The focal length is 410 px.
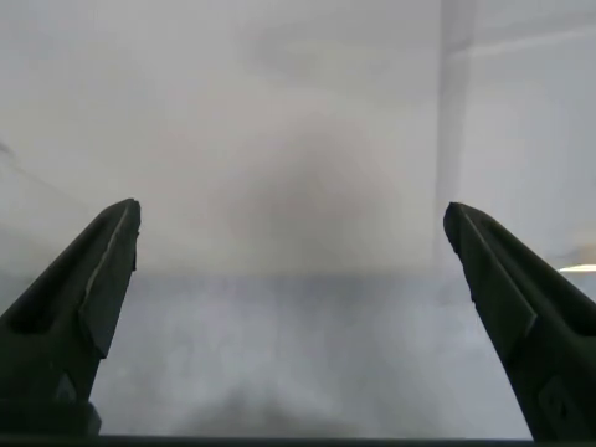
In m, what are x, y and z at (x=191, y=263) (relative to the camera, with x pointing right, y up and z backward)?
(-0.179, -0.068, -0.669)

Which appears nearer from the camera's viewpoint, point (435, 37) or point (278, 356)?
point (435, 37)

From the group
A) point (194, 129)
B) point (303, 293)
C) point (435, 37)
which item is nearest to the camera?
point (435, 37)

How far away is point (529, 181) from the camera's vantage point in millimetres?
359

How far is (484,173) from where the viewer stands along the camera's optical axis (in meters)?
0.351

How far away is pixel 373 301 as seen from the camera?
0.738m

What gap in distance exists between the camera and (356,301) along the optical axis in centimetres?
74.7

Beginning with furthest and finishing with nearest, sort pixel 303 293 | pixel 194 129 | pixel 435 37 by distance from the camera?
pixel 303 293
pixel 194 129
pixel 435 37

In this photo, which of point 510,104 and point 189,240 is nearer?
point 510,104

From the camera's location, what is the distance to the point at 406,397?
2.168 ft

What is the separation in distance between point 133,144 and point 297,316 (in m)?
0.512

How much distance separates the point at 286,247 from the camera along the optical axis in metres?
0.556

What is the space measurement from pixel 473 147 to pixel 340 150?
0.328 ft

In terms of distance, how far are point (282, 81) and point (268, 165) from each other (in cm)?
10.7

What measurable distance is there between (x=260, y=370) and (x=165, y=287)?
0.956 ft

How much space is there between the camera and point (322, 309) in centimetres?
76.0

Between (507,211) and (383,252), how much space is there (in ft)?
0.560

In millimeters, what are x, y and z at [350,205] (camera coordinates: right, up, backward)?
(53, 19, -424)

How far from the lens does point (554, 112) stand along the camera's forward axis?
0.279 metres

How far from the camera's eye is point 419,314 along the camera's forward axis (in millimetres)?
707

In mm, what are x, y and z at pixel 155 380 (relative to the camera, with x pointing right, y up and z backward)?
(-290, -320, -803)

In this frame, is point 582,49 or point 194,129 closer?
point 582,49

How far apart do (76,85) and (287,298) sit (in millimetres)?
584
